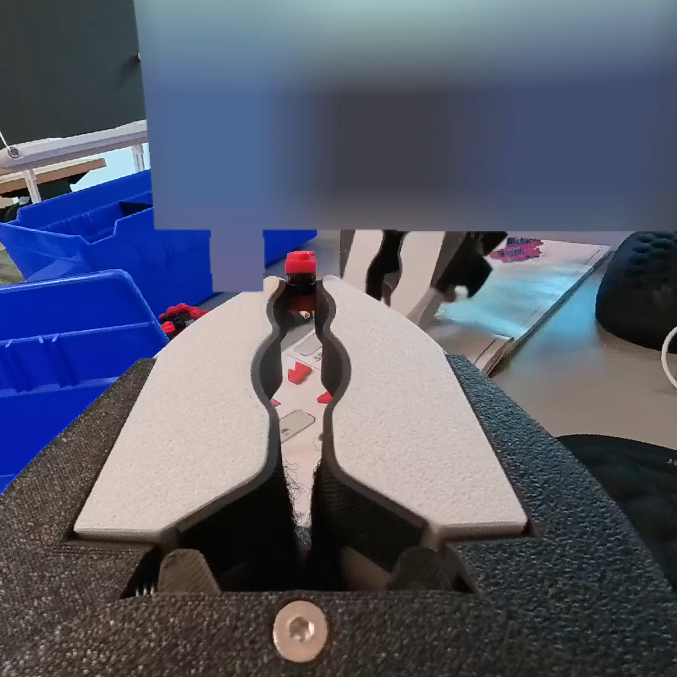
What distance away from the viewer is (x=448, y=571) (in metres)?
0.064

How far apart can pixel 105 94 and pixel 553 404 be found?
0.577m

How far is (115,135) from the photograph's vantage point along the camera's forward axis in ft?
1.669

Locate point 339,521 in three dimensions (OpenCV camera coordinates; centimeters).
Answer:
(-0.1, 3.0, 7.8)

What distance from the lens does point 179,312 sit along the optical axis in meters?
0.363

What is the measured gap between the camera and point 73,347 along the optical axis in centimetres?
20.1

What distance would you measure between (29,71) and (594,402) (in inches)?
23.76

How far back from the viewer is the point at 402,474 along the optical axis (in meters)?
0.074

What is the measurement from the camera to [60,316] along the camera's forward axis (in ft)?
0.639

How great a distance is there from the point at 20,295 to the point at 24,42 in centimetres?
44.7

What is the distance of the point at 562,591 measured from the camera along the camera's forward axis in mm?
61

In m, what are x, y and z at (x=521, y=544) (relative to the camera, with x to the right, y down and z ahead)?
(0.024, 0.028, 0.066)

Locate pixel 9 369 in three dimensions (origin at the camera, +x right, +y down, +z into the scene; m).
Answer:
(-0.157, 0.014, 0.205)

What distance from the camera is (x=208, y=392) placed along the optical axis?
86mm

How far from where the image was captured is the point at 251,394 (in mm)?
86
